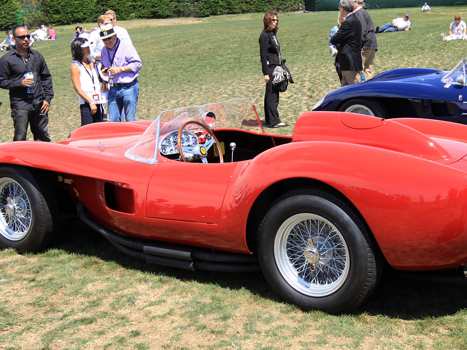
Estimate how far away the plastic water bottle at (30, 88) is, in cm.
690.6
